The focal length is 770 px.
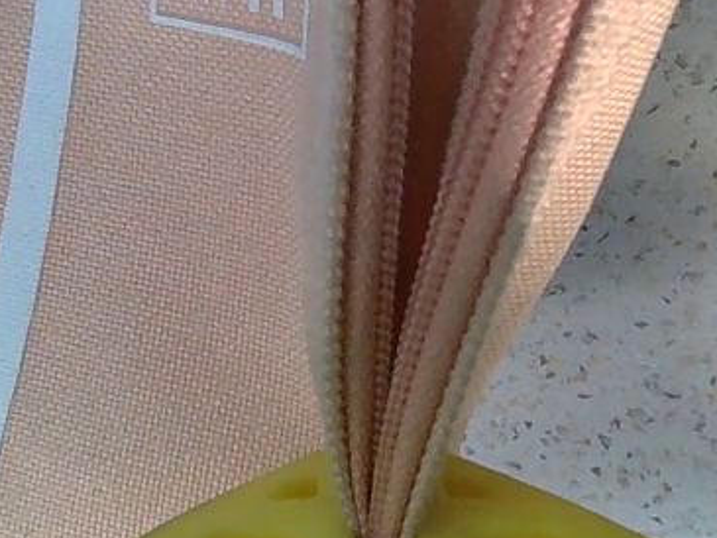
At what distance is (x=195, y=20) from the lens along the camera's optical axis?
10.4cm

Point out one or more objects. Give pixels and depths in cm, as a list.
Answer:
- pouch [99, 122]: 11.3 cm

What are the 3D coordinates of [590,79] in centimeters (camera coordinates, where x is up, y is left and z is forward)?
(1.5, -1.8, 6.0)

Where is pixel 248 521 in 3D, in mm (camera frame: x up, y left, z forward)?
(-24, 10, 75)

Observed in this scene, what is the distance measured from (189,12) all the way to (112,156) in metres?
0.024

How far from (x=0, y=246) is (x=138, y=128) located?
0.103 feet

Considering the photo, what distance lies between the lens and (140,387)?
0.117m

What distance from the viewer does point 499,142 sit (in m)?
0.062

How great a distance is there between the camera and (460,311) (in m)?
0.068

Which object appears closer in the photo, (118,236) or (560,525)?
(560,525)

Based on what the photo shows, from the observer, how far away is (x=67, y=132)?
0.115 meters

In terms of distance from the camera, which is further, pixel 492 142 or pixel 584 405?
pixel 584 405

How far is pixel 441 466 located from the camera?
0.073 m

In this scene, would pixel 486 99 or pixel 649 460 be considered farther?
pixel 649 460

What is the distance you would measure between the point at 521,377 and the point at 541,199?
122mm

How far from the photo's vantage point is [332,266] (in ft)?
0.223

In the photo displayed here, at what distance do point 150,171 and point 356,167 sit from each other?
5.6 centimetres

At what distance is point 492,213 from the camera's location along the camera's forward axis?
64mm
